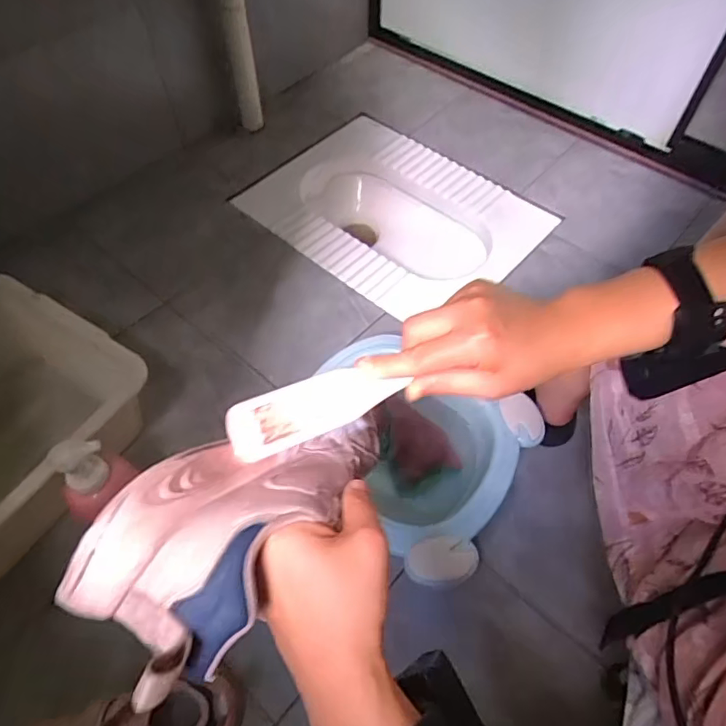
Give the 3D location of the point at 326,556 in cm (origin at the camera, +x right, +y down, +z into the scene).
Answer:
(-1.9, 10.1, 27.9)

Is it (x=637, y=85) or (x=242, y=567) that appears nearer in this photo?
(x=242, y=567)

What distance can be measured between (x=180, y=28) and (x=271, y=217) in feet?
1.265

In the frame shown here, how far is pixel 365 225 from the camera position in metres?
1.269

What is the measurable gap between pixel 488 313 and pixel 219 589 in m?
0.220

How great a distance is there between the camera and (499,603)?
2.203 feet

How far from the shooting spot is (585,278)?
0.986 m

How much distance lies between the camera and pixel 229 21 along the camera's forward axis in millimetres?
1004

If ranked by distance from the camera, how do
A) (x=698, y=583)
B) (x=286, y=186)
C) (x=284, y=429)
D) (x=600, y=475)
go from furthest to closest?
(x=286, y=186) > (x=600, y=475) > (x=698, y=583) > (x=284, y=429)

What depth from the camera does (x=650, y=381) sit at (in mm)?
384

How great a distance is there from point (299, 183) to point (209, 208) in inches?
8.79

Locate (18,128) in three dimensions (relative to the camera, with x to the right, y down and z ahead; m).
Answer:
(-0.656, -0.446, 1.018)

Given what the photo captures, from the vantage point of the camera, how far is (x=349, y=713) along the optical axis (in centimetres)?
25.2

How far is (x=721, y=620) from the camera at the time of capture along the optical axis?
1.255ft

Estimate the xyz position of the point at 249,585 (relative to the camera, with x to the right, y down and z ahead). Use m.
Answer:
(-0.056, 0.110, 0.265)

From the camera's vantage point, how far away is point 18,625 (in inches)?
26.47

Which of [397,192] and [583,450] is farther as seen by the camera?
[397,192]

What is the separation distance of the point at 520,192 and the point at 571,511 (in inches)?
26.01

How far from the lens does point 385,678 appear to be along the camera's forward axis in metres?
0.257

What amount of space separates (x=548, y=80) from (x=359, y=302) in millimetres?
579

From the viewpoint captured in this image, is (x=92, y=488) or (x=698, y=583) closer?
(x=698, y=583)

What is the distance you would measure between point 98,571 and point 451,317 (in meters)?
0.246

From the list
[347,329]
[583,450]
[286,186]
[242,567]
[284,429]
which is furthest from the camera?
[286,186]
